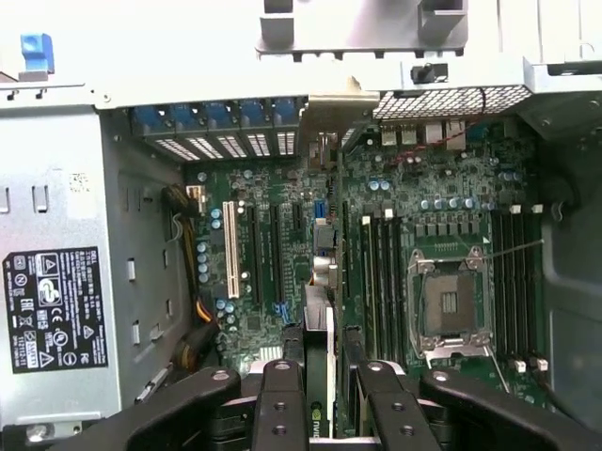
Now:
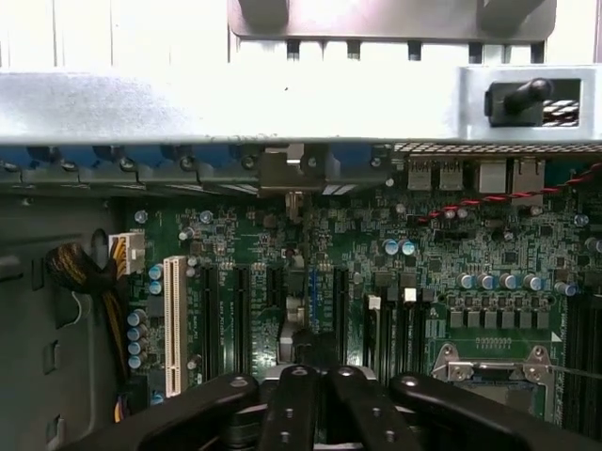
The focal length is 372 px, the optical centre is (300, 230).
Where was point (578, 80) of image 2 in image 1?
[446, 64]
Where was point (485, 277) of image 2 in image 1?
[436, 201]
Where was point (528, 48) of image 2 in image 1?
[453, 52]
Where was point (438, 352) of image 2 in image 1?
[410, 256]
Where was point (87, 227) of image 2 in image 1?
[173, 181]
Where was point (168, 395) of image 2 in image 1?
[230, 296]
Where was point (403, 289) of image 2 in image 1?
[383, 212]
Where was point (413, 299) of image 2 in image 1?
[390, 215]
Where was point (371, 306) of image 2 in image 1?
[364, 223]
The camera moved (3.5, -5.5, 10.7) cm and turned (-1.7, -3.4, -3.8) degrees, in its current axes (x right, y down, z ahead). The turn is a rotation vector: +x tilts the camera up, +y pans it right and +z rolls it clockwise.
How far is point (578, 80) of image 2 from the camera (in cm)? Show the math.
In image 1: (446, 64)
Lens distortion: small
Corrected for the turn = (446, 64) rotated by (1.7, 3.4, 3.8) degrees = (486, 57)
Disparity in x = 486 - 578 = -92 px
Pixels from centre = 486 - 300 = 186 px
Depth = (focal length * move right - pixels from centre * move ahead) / disparity = (372 * 3.5 - 186 * 10.7) / (-92) = (1302 - 1990.2) / (-92) = -688.2 / (-92) = 7.5 cm
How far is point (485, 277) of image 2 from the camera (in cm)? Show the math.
In image 1: (436, 201)
Lens distortion: small
Corrected for the turn = (436, 201) rotated by (1.7, 3.4, 3.8) degrees = (464, 199)
Disparity in y = 199 - 277 = -78 px
Pixels from centre = 199 - 230 = -31 px
Depth = (focal length * move down - pixels from centre * move ahead) / disparity = (372 * (-5.5) - (-31) * 10.7) / (-78) = (-2046 - (-331.7)) / (-78) = -1714.3 / (-78) = 22.0 cm
